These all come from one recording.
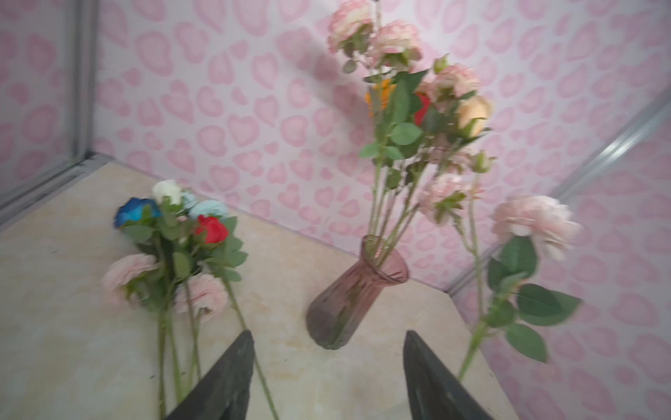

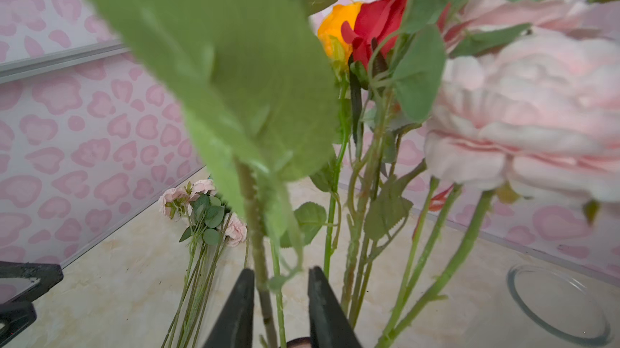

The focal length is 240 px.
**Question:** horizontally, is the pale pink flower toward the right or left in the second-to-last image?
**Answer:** left

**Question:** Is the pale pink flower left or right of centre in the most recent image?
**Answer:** right

